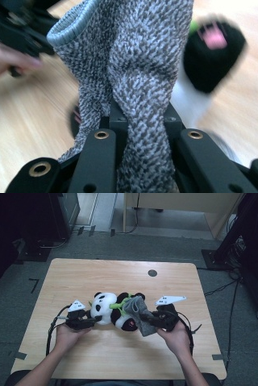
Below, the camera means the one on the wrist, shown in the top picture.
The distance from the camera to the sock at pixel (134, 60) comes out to 0.081 meters.
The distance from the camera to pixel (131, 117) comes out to 0.078 meters.
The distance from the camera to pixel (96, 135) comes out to 0.072 meters.
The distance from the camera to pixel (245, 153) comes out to 0.201 meters.
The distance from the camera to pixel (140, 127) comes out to 0.075 meters.
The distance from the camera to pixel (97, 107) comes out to 0.113 meters.
